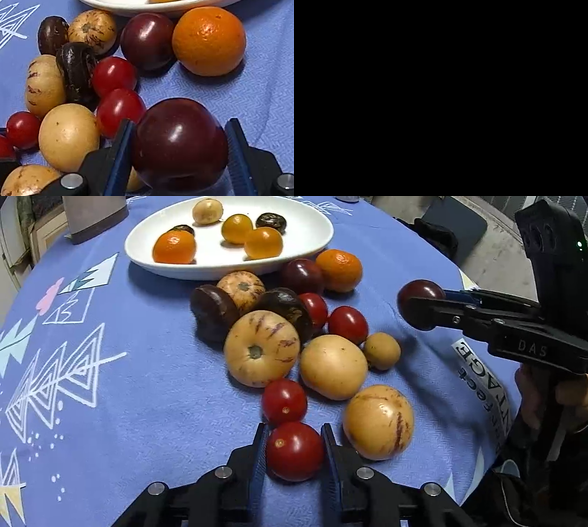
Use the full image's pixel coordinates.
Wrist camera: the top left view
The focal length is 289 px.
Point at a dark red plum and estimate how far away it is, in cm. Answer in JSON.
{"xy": [179, 144], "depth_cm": 9.7}
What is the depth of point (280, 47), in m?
0.198
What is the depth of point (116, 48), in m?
0.234
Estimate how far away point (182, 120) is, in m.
0.102
